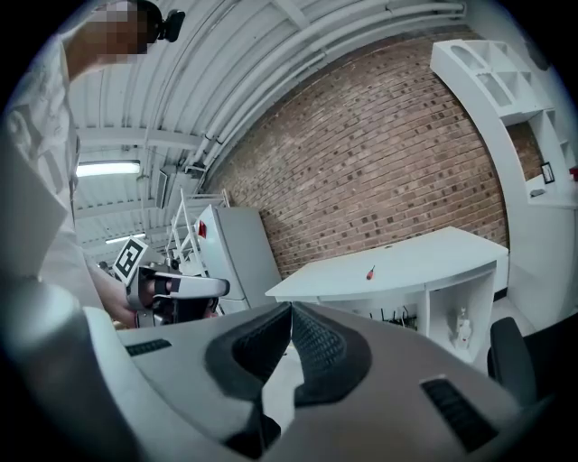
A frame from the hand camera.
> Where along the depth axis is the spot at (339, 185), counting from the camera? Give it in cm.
104.9 cm.
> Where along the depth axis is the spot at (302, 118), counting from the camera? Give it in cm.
109.0 cm.
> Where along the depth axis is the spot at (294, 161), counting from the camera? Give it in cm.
122.5 cm.
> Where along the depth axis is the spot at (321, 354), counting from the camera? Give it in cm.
7.1 cm.
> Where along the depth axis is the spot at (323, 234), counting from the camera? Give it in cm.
120.0 cm.
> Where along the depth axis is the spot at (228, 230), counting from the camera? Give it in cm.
113.9 cm.
